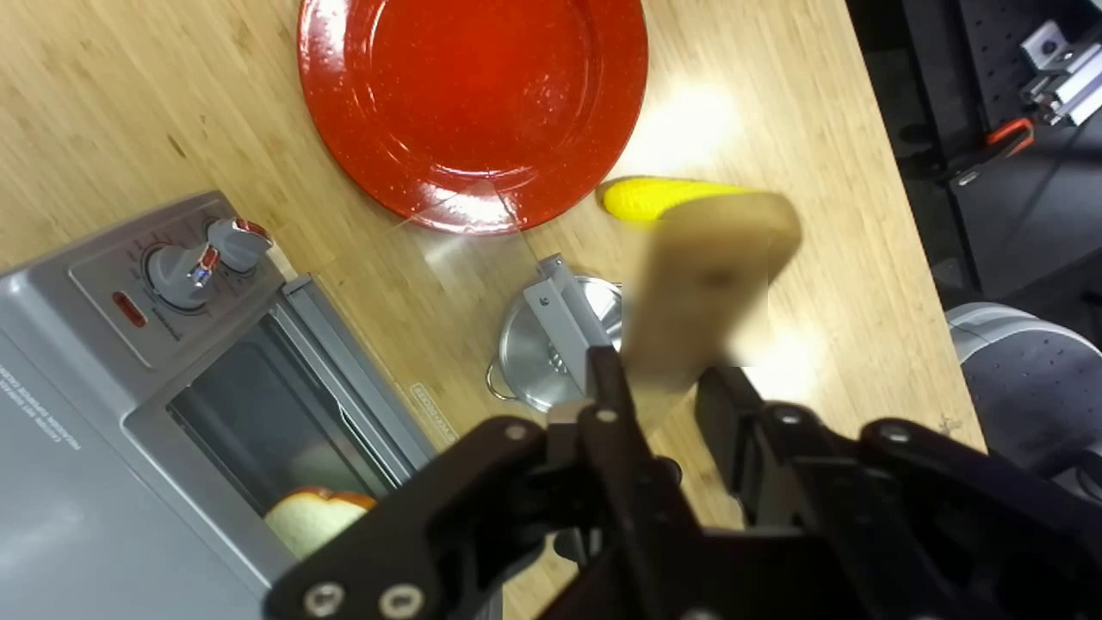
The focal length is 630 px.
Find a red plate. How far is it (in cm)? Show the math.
Position in the image: (472, 91)
Endpoints: (313, 117), (636, 117)
Apparent size = 636 - 313 = 323 px
True size: about 24.5 cm
Distance from the camera = focal length * true size / apparent size = 630 * 24.5 / 323 = 47.8 cm
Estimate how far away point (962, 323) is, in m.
1.302
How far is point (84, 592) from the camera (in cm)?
30.7
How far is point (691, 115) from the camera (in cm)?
52.3
